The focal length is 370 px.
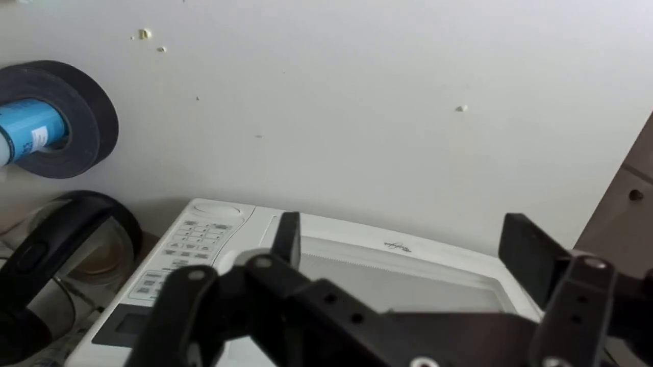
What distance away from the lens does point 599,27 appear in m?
0.46

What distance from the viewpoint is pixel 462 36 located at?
0.47 meters

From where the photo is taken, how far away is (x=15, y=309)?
0.43 meters

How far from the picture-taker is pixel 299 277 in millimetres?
107

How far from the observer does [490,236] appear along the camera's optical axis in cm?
60.5

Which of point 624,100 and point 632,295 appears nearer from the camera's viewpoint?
point 632,295

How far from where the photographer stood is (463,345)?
0.277ft

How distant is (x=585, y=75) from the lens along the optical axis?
48.5cm

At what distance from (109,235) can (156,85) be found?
0.24m

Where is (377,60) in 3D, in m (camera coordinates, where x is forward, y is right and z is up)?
(0.487, 0.064, 0.162)

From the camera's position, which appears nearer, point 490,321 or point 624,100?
point 490,321

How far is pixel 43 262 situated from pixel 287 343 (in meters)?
0.48

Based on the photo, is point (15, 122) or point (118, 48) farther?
point (118, 48)

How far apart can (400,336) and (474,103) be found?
49.0 centimetres

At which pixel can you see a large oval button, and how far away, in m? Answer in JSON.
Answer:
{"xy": [218, 209], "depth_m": 0.539}

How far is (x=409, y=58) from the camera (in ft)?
1.59

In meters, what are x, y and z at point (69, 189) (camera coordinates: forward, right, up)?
(0.589, -0.408, -0.007)

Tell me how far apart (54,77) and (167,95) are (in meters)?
0.13
